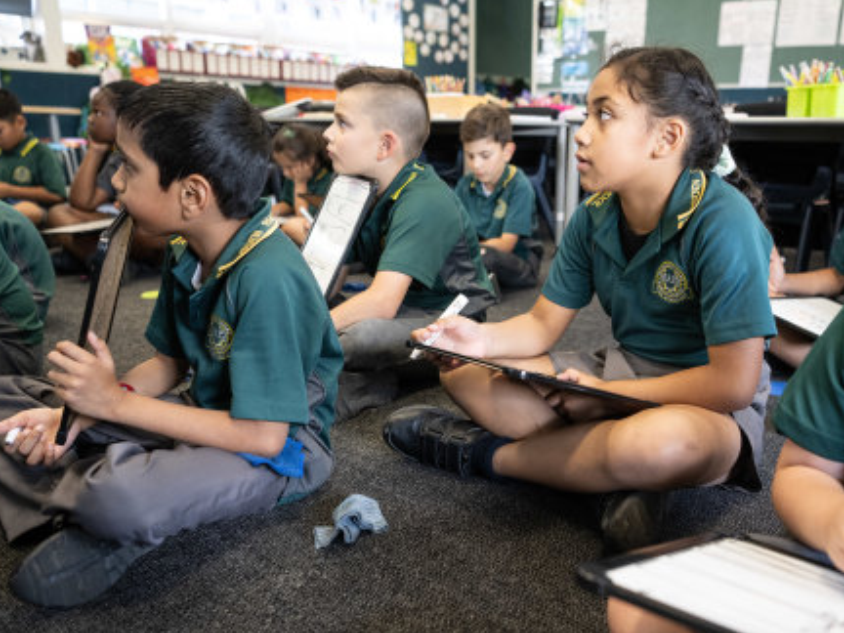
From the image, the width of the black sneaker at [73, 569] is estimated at 9cm.
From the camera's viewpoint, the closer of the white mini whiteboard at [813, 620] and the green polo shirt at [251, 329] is the white mini whiteboard.
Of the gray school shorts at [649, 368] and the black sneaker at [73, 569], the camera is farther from the gray school shorts.
